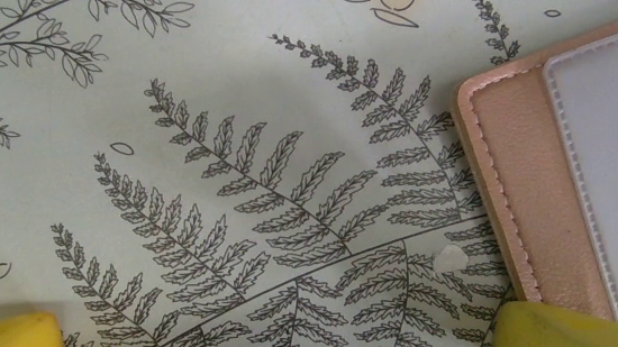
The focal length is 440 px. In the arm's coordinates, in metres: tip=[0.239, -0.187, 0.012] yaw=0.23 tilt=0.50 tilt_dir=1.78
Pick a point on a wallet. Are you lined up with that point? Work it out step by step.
Wallet: at (539, 119)
Going straight down, the gripper lands at: (278, 327)
Offset right in the picture: about 0.052 m
Offset up in the picture: about 0.043 m
Picture right, in the arm's axes = (cos(yaw), sin(yaw)) = (cos(0.23), sin(0.23)) = (0.974, 0.228)
Picture up, in the arm's axes = (-sin(yaw), cos(yaw)) = (-0.228, 0.974)
Move = offset right * picture right + offset up * picture up = 0.052 * (0.974, 0.228) + 0.043 * (-0.228, 0.974) = (0.041, 0.054) m
New position = tip + move = (0.239, -0.187) + (0.041, 0.054) = (0.280, -0.133) m
Distance to move = sqrt(0.041^2 + 0.054^2) = 0.068 m
Lined up (within 0.02 m)? 0.068 >= 0.02, so no
